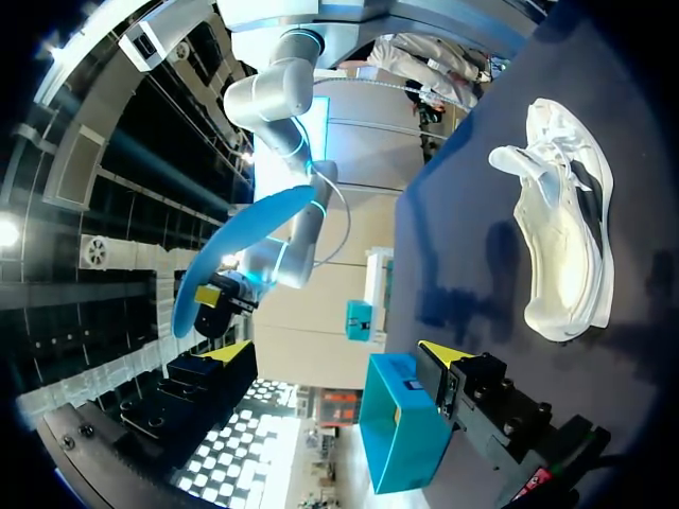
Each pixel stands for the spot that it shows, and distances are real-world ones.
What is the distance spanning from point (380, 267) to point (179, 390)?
5.761ft

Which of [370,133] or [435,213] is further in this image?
[370,133]

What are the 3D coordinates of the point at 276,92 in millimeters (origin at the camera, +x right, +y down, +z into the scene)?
(-116, -318, 328)

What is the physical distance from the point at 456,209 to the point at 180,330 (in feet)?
1.94

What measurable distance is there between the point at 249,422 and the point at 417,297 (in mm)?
7453

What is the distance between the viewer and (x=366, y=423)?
2.116ft

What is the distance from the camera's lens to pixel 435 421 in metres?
0.33

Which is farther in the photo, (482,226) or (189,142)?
(189,142)

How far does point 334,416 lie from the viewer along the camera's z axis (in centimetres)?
361.8

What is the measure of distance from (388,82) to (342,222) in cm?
205.6

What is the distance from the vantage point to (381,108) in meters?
2.22

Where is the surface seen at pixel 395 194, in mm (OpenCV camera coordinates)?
(614, -692, 2254)

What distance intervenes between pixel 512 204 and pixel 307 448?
754.5 cm

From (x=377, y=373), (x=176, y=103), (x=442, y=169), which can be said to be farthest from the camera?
(x=176, y=103)

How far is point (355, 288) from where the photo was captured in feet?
7.73

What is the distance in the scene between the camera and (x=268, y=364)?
2446 millimetres

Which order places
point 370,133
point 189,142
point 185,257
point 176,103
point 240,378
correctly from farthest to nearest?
1. point 185,257
2. point 189,142
3. point 176,103
4. point 370,133
5. point 240,378

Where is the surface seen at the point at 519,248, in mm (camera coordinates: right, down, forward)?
(289, -18, 269)

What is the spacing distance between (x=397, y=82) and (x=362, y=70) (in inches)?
19.14

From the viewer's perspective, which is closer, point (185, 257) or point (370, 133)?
point (370, 133)

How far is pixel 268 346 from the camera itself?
95.21 inches

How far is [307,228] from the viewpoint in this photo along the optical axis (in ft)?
1.76

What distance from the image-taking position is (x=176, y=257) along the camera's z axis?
426.9cm
